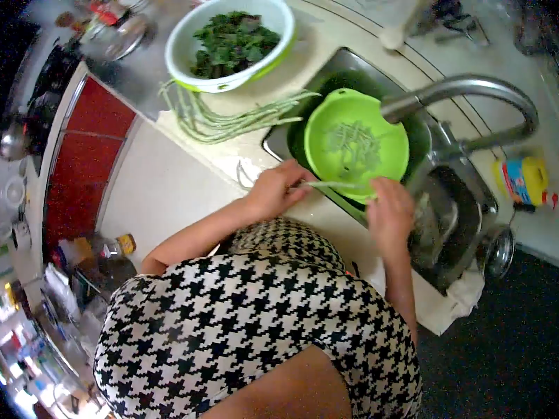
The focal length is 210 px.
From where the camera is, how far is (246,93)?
47.7cm

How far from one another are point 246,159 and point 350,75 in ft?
1.26

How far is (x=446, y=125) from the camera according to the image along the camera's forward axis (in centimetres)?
39.1

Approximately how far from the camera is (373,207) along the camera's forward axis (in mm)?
329

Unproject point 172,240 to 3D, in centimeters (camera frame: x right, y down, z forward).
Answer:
(-18.0, 5.2, 32.6)

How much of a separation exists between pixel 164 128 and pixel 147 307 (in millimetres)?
523

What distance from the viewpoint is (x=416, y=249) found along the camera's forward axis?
1.572 feet

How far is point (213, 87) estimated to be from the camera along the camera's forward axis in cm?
38.3

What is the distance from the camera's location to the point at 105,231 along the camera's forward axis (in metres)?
1.42

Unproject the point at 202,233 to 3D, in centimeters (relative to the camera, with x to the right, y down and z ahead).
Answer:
(-12.2, 3.7, 32.4)

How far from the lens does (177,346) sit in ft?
0.48

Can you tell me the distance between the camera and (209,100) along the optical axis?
487mm

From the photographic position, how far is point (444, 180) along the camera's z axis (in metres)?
0.47

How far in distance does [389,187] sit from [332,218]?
7.72 inches

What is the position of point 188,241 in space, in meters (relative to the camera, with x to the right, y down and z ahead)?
(-0.147, 0.052, 0.322)
